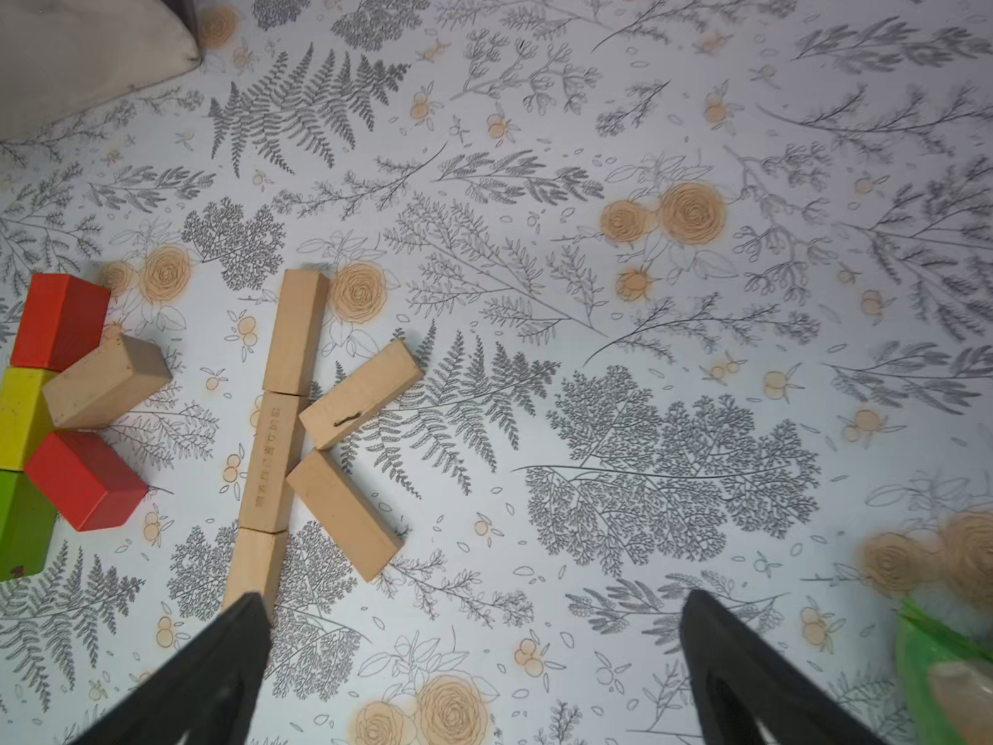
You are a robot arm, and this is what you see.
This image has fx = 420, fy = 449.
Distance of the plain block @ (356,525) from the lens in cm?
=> approximately 24.2 cm
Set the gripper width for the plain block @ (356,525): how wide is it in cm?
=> approximately 2.9 cm
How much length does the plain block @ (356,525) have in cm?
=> approximately 7.5 cm
